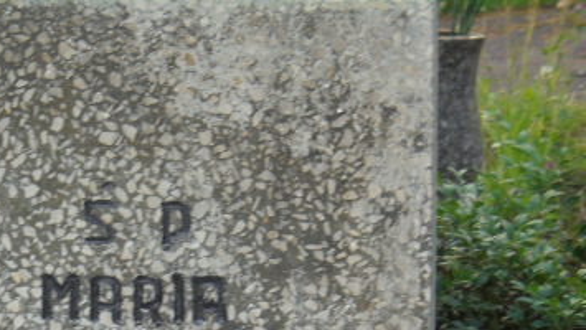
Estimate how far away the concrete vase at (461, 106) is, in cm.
470.0
